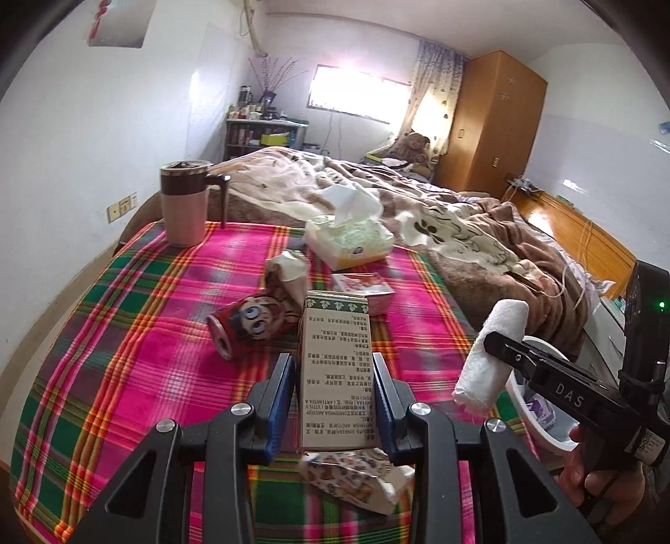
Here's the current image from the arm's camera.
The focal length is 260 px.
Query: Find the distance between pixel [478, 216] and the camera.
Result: 113.6 cm
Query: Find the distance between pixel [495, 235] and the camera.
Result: 108.3 cm
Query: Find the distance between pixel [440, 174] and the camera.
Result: 229.2 cm
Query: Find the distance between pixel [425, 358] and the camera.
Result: 29.4 cm
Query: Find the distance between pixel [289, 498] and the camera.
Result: 14.7 cm
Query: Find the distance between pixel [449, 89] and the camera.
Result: 180.3 cm
